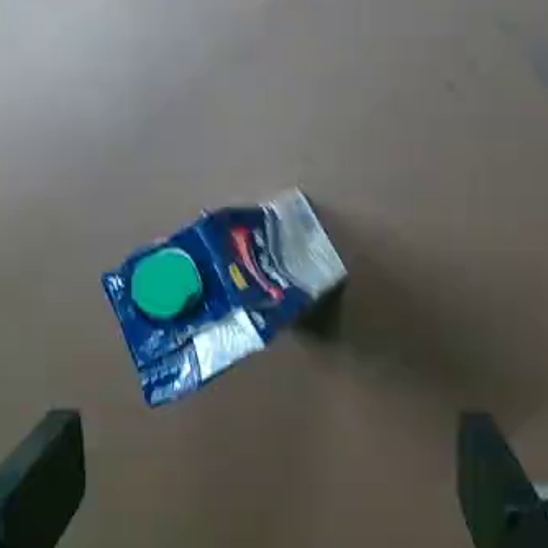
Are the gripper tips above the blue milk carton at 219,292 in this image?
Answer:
no
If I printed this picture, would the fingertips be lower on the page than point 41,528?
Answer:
no
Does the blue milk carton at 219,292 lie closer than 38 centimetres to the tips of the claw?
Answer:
yes
